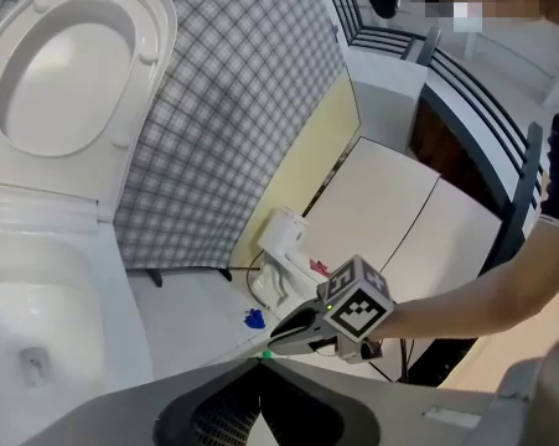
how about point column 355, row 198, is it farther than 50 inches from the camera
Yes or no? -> Yes
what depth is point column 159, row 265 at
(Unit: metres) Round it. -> 0.81 metres
